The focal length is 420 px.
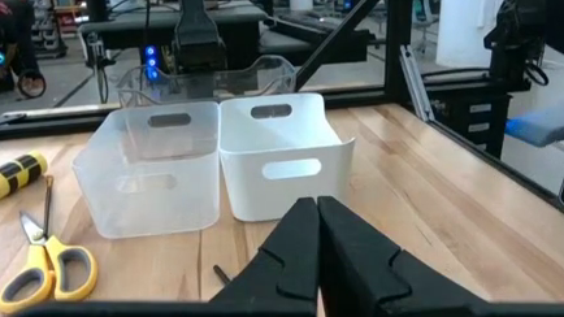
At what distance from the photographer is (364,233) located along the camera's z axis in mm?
84

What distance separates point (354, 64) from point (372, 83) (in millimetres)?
153

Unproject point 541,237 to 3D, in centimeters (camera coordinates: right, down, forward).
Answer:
(24.2, 7.3, 39.5)

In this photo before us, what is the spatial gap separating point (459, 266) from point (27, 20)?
5227 mm

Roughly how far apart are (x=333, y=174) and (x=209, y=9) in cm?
87.1

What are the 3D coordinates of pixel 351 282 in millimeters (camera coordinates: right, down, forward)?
(12, 21, 74)

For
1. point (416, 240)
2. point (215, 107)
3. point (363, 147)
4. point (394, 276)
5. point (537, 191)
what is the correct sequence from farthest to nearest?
point (363, 147) → point (215, 107) → point (537, 191) → point (416, 240) → point (394, 276)

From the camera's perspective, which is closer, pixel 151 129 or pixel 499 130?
pixel 151 129

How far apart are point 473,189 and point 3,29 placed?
512.2 centimetres

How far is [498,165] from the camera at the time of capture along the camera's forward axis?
0.533 meters

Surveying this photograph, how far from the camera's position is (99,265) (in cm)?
38.9

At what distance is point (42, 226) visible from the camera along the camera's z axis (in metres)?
0.450

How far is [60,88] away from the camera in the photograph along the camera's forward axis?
468.5cm

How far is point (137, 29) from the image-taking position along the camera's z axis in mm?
1020

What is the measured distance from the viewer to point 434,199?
0.467m

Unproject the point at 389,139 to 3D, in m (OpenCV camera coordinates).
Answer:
(0.161, -0.029, 0.635)

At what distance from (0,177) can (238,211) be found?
307mm

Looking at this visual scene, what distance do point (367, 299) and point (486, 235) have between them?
1.263 ft

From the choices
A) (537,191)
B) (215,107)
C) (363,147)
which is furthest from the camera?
(363,147)

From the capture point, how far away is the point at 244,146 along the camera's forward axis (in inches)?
22.81

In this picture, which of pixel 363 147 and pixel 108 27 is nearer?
pixel 363 147

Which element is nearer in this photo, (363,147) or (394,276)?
(394,276)

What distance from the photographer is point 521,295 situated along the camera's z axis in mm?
327
